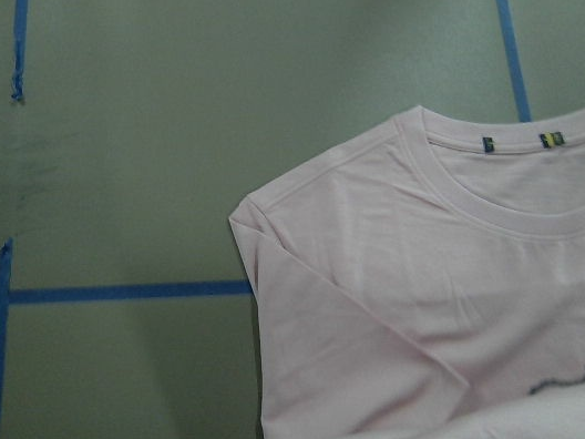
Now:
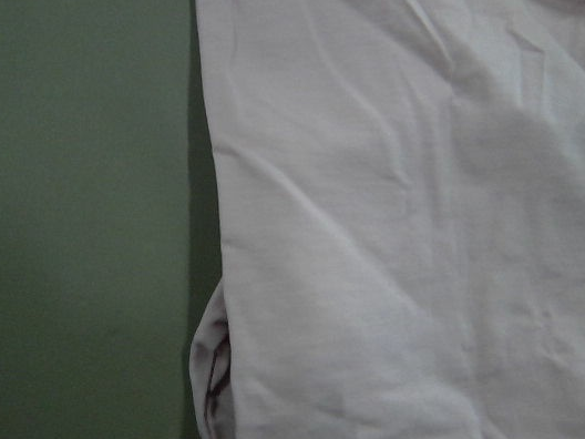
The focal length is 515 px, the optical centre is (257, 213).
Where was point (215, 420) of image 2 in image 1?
out of view
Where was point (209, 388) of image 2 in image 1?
out of view
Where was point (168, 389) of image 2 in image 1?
out of view
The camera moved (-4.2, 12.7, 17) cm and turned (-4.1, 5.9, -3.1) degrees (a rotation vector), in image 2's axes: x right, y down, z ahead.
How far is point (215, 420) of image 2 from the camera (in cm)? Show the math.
In image 1: out of view, so can't triangulate
Estimated depth ≈ 17.8 cm
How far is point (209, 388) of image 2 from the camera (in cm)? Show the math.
In image 1: out of view, so can't triangulate
Estimated depth ≈ 18.0 cm
